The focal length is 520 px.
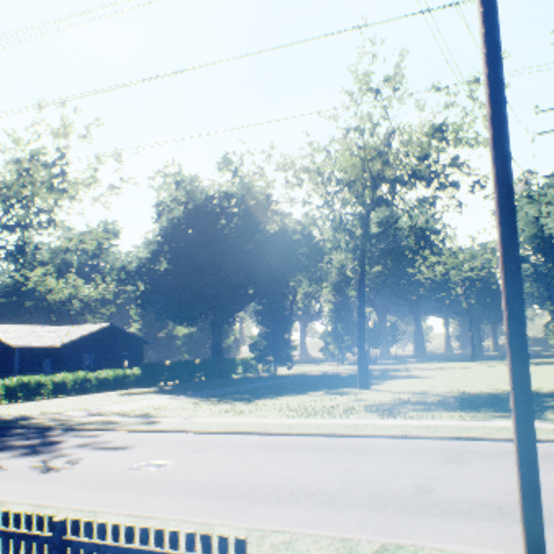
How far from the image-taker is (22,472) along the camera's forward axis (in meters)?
15.2

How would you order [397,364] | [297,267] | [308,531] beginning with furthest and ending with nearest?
[397,364]
[297,267]
[308,531]

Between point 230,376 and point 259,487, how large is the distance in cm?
5374

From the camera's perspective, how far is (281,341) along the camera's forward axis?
64.7 meters

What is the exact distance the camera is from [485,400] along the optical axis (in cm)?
2468

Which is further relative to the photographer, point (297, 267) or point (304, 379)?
point (297, 267)

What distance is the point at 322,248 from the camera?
62.3 metres

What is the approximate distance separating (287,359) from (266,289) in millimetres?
9455

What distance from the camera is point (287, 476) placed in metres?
12.5

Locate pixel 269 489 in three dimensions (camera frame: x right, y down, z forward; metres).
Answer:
(-0.09, 4.67, 11.45)

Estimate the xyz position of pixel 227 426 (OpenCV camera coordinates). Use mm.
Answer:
(-1832, 5958, 20864)

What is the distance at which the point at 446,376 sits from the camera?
146 ft

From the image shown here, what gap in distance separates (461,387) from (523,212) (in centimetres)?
4898

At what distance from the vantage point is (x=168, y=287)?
56.0 meters

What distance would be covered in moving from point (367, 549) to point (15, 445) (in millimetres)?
17174

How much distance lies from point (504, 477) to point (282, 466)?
554 cm

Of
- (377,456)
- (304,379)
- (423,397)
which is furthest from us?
(304,379)

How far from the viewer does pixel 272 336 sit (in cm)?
6524

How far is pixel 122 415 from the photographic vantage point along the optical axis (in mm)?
28493

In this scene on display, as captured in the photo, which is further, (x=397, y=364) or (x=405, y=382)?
(x=397, y=364)

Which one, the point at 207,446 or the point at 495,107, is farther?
the point at 207,446

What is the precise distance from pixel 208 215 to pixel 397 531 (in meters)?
50.7

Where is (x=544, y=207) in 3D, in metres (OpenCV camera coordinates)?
(36.55, -9.31, 67.53)
